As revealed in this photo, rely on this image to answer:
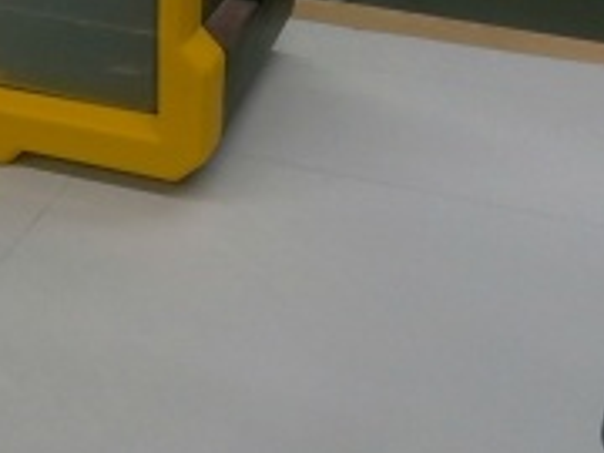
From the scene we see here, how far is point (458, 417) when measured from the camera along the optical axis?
0.194 metres

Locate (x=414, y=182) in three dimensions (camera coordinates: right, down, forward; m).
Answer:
(0.040, -0.016, 0.284)

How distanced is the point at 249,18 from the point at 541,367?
15.1 centimetres

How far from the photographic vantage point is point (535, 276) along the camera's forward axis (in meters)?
0.248

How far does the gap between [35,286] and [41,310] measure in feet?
0.038

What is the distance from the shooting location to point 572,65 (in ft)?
1.260

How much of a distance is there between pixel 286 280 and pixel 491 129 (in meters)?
0.139

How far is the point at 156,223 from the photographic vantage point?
0.800 ft

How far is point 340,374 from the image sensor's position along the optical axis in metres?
0.200

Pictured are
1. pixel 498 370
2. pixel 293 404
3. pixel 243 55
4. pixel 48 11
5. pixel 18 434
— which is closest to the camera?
pixel 18 434

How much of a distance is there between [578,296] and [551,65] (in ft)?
0.572

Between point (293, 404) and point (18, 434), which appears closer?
point (18, 434)

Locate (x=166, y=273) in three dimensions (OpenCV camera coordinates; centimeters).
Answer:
(-4.3, 1.5, 22.4)

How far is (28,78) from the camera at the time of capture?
251mm

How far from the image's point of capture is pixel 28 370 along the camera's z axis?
18.4 centimetres

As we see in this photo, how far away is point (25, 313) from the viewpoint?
201 mm

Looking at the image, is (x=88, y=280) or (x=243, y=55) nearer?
(x=88, y=280)

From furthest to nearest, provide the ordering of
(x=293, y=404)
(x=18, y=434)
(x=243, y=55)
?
(x=243, y=55) → (x=293, y=404) → (x=18, y=434)

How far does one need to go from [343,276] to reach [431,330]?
0.032m

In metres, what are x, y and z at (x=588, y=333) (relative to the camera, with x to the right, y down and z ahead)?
(0.083, 0.032, 0.228)

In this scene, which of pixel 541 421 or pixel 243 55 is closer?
pixel 541 421

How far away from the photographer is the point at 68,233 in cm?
23.4

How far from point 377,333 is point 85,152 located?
11.7 cm
